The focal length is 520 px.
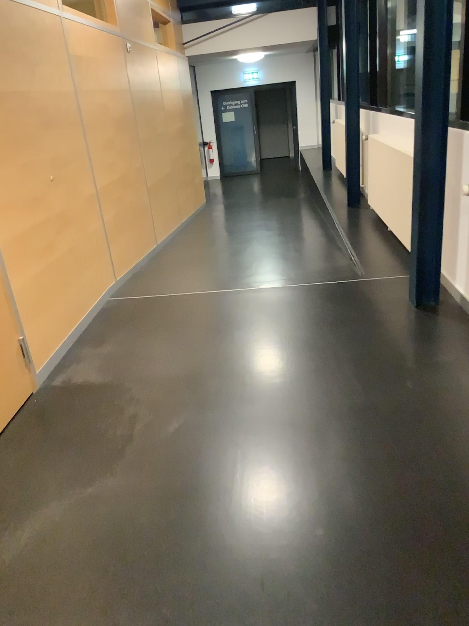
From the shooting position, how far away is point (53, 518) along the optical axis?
1.96m

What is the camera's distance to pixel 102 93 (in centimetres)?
447

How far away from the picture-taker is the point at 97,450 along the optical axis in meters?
2.33

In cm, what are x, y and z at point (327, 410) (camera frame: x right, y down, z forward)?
(44, 49, 243)

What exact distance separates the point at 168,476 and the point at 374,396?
1045mm

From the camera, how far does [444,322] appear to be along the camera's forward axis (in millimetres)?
3127

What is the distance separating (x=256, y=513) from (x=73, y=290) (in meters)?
2.18

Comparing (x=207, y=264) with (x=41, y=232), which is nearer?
(x=41, y=232)

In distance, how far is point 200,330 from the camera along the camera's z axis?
3.42 metres

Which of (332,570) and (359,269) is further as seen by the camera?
(359,269)

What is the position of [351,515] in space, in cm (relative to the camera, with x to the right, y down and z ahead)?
(41, 73, 182)

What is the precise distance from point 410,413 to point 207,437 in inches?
36.2

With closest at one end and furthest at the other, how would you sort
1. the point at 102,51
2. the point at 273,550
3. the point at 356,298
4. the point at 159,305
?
1. the point at 273,550
2. the point at 356,298
3. the point at 159,305
4. the point at 102,51

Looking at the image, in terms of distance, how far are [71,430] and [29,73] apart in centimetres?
211

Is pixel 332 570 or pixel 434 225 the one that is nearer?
pixel 332 570

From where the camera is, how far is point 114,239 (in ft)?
14.6

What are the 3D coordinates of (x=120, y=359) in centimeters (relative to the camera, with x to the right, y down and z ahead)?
(-69, 32, 315)

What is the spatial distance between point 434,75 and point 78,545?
2920mm

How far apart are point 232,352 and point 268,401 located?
0.58 meters

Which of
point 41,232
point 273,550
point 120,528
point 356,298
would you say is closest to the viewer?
point 273,550

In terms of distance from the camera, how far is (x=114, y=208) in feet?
14.9

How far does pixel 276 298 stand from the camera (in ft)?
12.5

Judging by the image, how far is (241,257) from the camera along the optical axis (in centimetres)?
494
